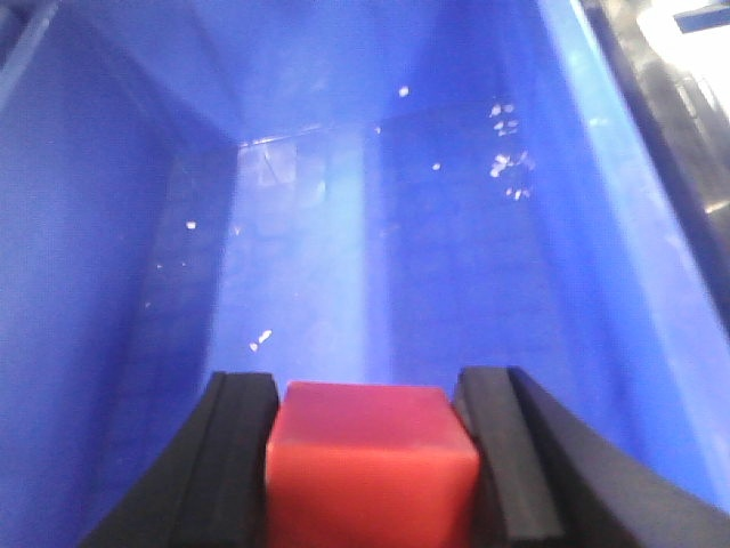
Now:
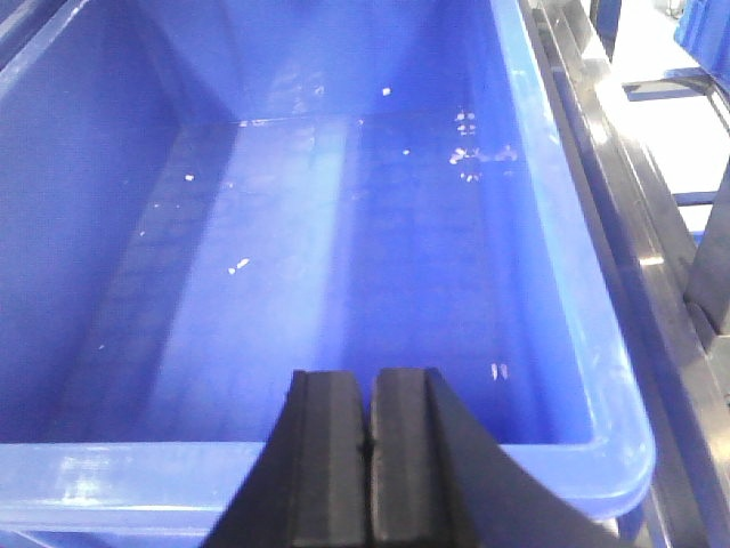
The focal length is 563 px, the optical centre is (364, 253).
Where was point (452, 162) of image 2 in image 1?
[493, 175]
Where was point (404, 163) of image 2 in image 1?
[436, 182]
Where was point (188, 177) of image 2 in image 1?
[190, 225]
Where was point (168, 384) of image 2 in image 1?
hidden
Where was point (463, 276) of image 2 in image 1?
[528, 334]
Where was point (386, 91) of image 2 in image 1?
[403, 92]
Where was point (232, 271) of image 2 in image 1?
[254, 347]
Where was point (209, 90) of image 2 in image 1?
[198, 116]
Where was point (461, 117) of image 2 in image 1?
[497, 111]
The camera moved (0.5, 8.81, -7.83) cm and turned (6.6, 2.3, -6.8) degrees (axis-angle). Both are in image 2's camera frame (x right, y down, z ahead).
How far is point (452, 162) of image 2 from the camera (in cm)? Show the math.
Match in image 1: (493, 175)
Lens distortion: small
Corrected for the turn = (493, 175) rotated by (-6.6, -2.3, 6.8) degrees = (473, 255)
Parallax in y = 255 - 162 = 93 px
Pixels from centre = 255 - 253 = 2 px
Depth = (focal length * move down - pixels from centre * move ahead) / parallax = (563 * 8.81 - 2 * (-7.83)) / 93 = (4960.03 - (-15.66)) / 93 = 4975.69 / 93 = 53.5 cm
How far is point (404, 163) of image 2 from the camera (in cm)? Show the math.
Match in image 1: (436, 182)
Lens distortion: small
Corrected for the turn = (436, 182) rotated by (-6.6, -2.3, 6.8) degrees = (417, 255)
Parallax in y = 255 - 163 = 92 px
Pixels from centre = 255 - 253 = 2 px
Depth = (focal length * move down - pixels from centre * move ahead) / parallax = (563 * 8.81 - 2 * (-7.83)) / 92 = (4960.03 - (-15.66)) / 92 = 4975.69 / 92 = 54.1 cm
